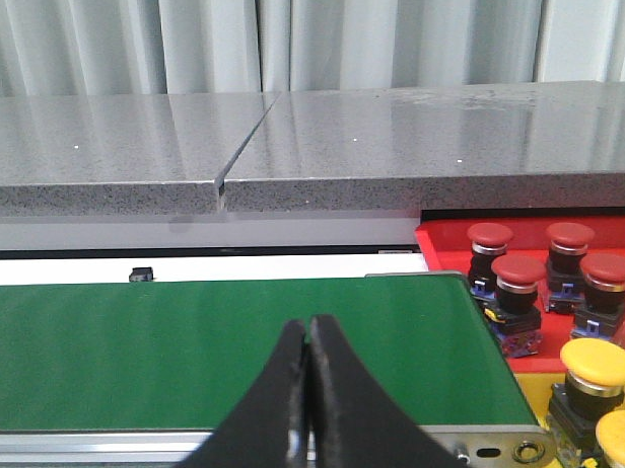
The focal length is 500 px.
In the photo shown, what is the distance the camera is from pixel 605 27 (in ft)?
3.23

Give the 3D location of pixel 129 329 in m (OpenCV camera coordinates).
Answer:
(-0.123, 0.064, 0.336)

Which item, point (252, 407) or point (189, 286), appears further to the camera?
point (189, 286)

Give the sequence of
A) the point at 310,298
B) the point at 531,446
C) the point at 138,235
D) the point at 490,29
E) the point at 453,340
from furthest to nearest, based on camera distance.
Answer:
the point at 490,29
the point at 138,235
the point at 310,298
the point at 453,340
the point at 531,446

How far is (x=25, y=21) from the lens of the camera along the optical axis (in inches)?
42.59

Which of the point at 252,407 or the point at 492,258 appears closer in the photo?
the point at 252,407

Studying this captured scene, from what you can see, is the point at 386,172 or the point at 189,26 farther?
the point at 189,26

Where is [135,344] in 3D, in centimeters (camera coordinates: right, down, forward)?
(-11.3, 7.1, 32.1)

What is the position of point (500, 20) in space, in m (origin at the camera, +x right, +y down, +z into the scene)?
(0.396, -0.450, 1.046)

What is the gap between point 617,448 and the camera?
22.7 cm

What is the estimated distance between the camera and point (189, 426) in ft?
0.85

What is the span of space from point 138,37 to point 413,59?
0.60m

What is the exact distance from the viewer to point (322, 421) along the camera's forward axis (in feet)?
0.27

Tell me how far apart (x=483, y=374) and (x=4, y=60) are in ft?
4.18

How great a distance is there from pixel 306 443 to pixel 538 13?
3.786 ft

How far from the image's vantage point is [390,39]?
104.6 cm

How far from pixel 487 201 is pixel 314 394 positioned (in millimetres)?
474

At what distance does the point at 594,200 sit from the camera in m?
0.51

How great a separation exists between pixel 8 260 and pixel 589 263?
1.996 ft

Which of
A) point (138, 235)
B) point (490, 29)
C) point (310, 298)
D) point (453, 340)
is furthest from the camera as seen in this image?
point (490, 29)

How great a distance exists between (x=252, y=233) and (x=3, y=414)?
0.33 metres

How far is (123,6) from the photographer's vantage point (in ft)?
3.47

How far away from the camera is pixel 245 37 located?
1.05 meters
